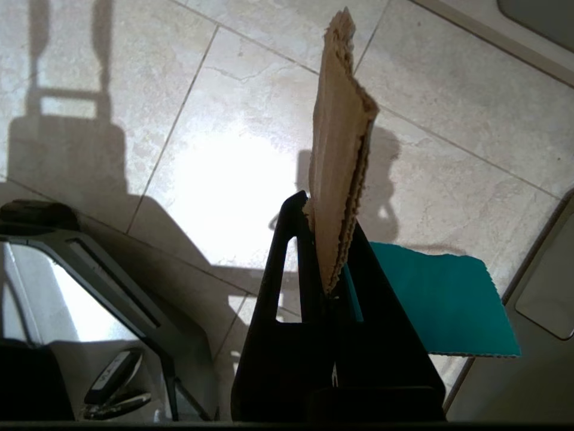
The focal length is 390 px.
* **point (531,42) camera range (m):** 0.498
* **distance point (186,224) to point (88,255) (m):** 0.202
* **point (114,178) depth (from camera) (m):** 0.559
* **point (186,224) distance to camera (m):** 0.570
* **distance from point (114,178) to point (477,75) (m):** 0.539
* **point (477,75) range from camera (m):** 0.545
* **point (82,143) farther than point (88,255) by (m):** 0.177
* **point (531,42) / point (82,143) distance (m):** 0.623
